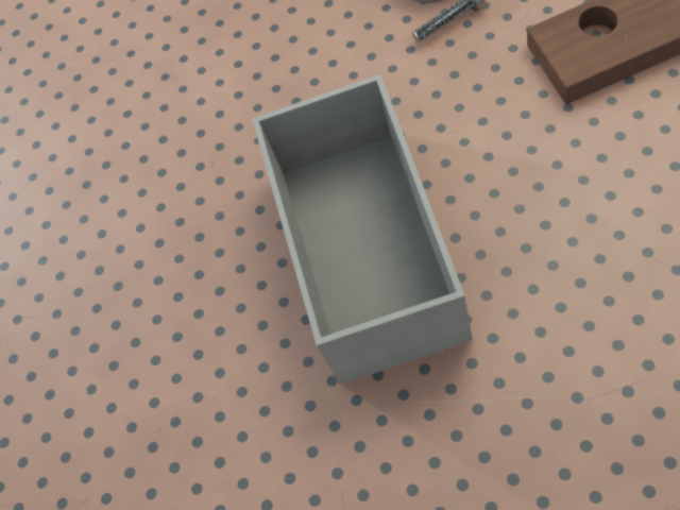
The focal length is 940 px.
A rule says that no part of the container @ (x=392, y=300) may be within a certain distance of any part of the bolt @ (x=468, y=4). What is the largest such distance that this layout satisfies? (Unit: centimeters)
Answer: 6.5
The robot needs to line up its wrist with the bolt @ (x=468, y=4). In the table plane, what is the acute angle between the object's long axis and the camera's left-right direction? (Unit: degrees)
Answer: 33
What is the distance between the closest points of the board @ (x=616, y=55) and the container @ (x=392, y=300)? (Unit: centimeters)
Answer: 9.8
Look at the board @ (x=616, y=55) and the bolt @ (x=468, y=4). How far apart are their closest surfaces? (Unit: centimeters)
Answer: 3.9
